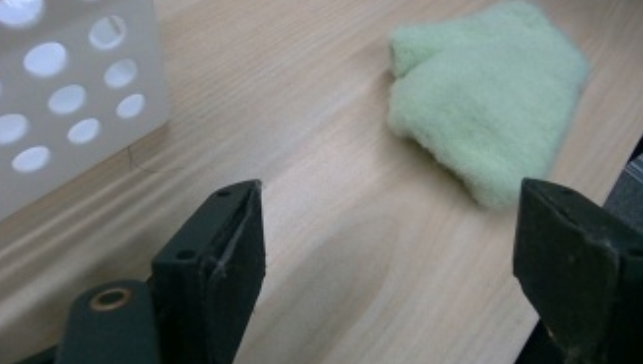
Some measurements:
Measured from the camera, the spot at pixel (115, 119) is 5.4 in away.
The distance between the lens and the spot at pixel (606, 276) is 2.5 in.
The spot at pixel (470, 2) appears at a camera distance of 8.9 in.
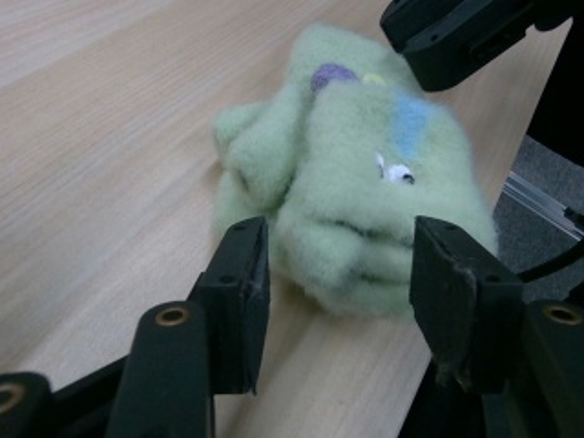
Measured from the camera, the spot at pixel (429, 135) is 5.1 in away.
The distance between the lens and the spot at pixel (110, 177) is 5.8 in.
The spot at pixel (500, 33) appears at a camera distance of 5.3 in.
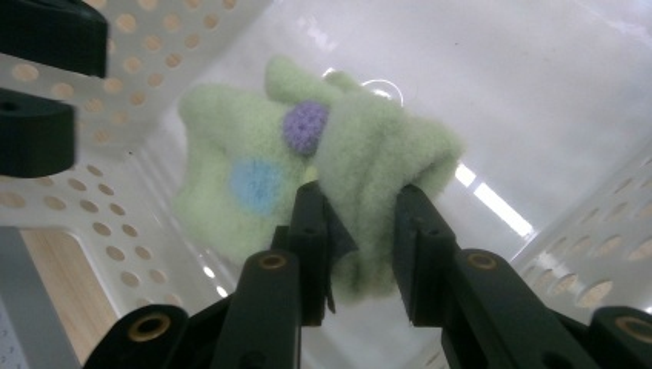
Measured from the camera, the spot at pixel (475, 123) is 6.3 in away.
The distance between the lens and the spot at pixel (117, 288) is 5.6 in.
The spot at pixel (455, 309) appears at a camera distance of 2.7 in.
